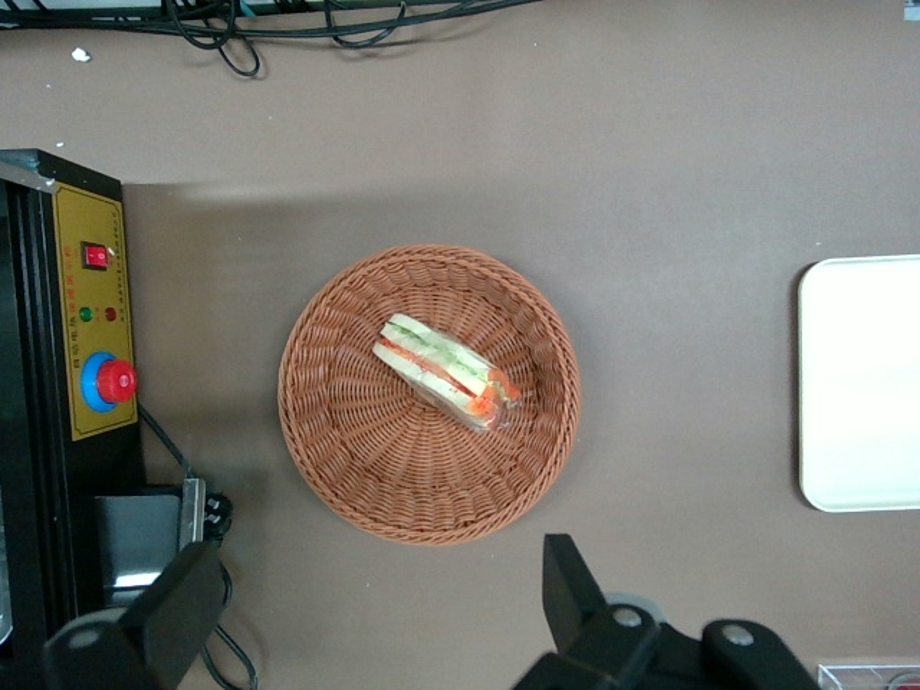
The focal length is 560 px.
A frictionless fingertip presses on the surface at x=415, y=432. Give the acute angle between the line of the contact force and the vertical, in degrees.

About 2 degrees.

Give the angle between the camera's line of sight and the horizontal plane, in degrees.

About 87 degrees.

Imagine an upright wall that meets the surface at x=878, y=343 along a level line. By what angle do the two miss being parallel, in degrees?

About 90 degrees.

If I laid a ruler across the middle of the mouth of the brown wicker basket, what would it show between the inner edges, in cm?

About 27 cm.

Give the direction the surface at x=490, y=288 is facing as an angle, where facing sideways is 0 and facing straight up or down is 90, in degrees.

About 27 degrees.

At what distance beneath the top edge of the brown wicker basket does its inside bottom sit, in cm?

About 4 cm.

